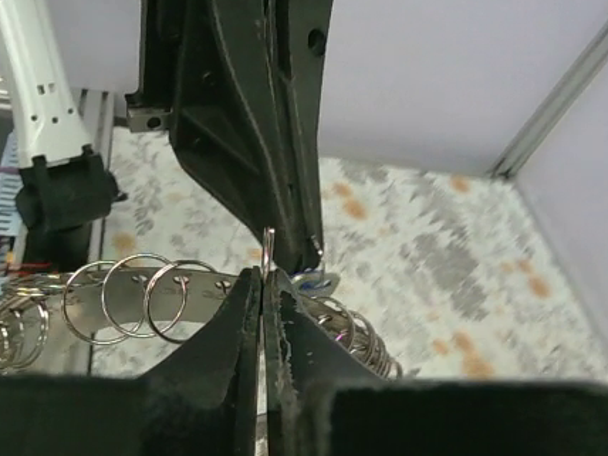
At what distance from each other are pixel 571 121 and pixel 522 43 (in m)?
0.177

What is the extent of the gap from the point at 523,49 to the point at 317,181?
2.662 feet

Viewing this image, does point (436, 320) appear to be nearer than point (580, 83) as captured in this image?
Yes

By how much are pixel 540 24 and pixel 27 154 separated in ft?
2.467

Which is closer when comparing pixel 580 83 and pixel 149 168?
pixel 149 168

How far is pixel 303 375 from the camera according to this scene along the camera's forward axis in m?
0.080

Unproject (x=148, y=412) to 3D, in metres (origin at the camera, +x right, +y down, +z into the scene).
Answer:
(-0.009, 0.011, 0.033)

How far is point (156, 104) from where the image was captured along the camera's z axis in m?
0.228

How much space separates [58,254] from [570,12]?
0.796m

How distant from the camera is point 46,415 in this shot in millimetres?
33

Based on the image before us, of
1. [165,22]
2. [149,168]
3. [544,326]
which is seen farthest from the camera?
[544,326]

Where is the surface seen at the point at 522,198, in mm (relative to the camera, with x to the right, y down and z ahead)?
(387, -54, 1015)

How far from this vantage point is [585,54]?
2.977ft

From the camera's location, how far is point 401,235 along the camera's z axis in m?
0.838

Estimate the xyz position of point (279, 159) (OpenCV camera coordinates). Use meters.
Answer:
(-0.009, -0.023, 0.189)

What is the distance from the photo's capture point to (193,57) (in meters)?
0.201

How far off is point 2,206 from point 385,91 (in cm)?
59.4

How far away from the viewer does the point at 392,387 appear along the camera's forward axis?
1.39 inches

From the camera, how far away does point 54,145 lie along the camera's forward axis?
0.498m

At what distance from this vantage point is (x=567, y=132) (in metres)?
0.970

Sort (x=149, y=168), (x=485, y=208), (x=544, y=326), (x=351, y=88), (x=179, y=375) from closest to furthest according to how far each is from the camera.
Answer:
1. (x=179, y=375)
2. (x=149, y=168)
3. (x=544, y=326)
4. (x=351, y=88)
5. (x=485, y=208)

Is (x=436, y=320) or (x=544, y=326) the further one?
(x=544, y=326)
